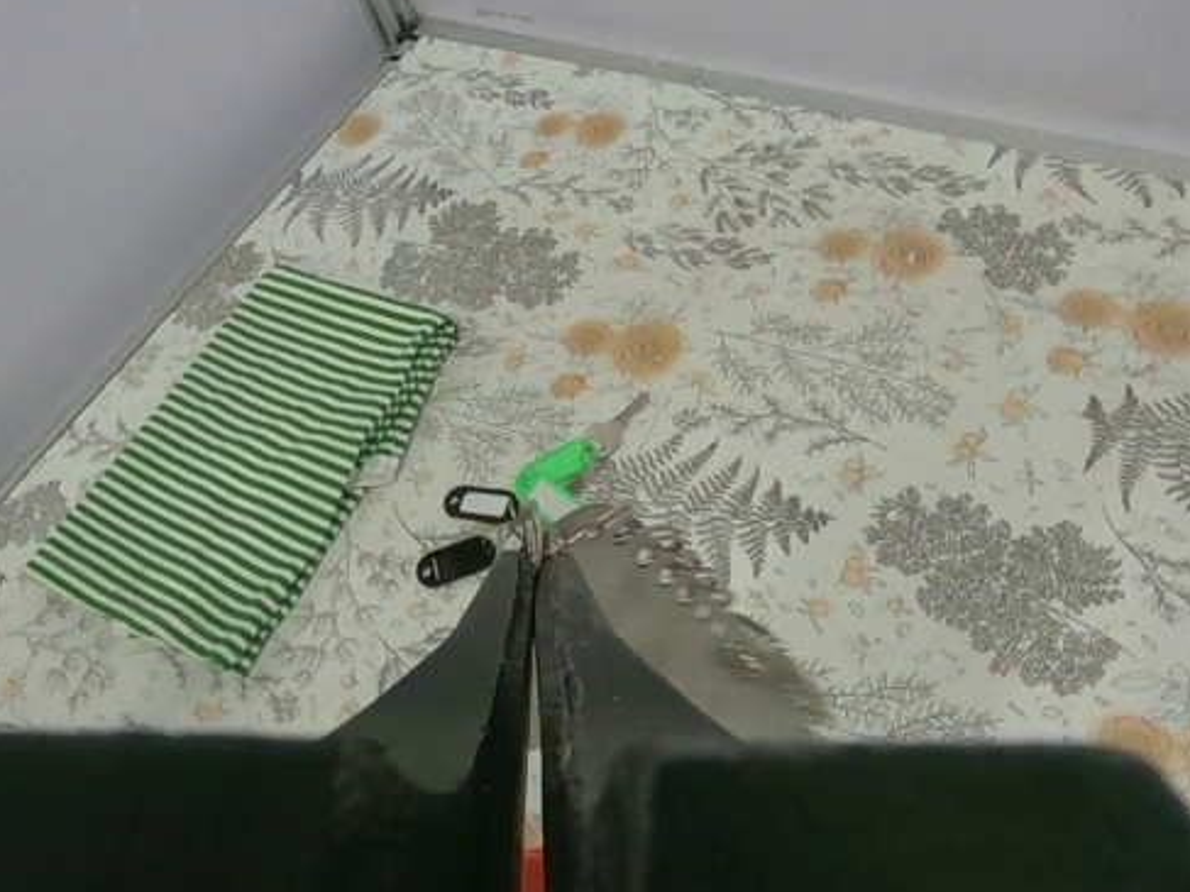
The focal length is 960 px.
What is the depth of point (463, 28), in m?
0.854
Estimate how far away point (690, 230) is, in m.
0.647
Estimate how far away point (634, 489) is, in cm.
55.2
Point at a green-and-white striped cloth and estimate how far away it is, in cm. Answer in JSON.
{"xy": [201, 533], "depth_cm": 60.4}
